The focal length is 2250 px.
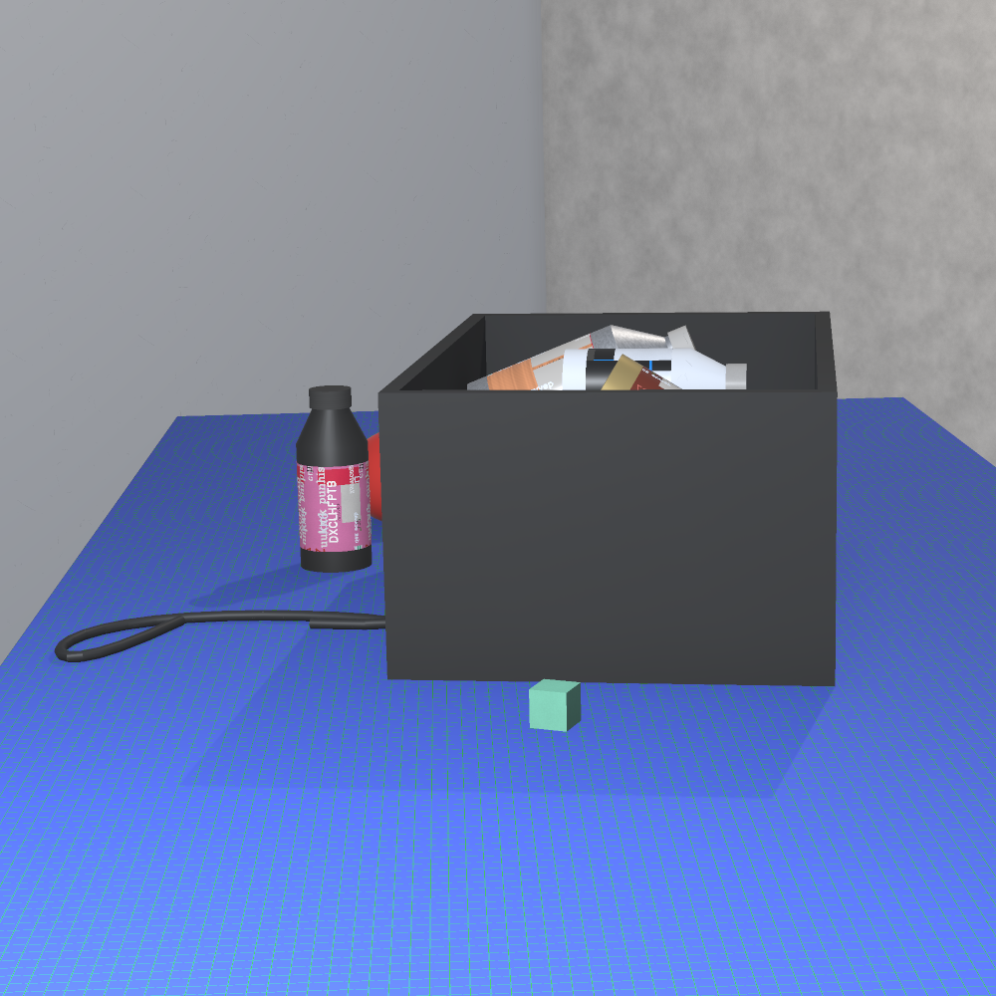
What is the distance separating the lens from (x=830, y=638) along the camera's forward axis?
1.28 m

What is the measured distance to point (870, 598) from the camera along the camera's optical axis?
1483 mm

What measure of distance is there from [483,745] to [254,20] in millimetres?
3239

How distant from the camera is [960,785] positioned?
1109mm

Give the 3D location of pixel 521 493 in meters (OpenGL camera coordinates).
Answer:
(0.013, 0.003, -1.285)

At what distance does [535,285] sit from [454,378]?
3319 millimetres

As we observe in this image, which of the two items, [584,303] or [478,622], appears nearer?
[478,622]

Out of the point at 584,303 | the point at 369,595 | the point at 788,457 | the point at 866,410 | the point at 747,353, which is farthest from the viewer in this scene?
the point at 584,303

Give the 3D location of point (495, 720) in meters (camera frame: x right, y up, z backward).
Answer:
(-0.001, -0.122, -1.233)

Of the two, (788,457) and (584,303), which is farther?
(584,303)

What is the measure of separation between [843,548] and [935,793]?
21.39 inches

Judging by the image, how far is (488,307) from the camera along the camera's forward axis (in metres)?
4.71

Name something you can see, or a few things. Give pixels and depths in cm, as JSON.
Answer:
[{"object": "block", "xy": [555, 705], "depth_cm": 121.0}]

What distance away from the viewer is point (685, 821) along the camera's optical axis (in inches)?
42.02

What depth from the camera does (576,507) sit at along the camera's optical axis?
4.207 feet

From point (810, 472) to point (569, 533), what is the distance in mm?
141

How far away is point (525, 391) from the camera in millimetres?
1276

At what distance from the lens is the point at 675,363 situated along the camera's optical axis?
4.722 ft
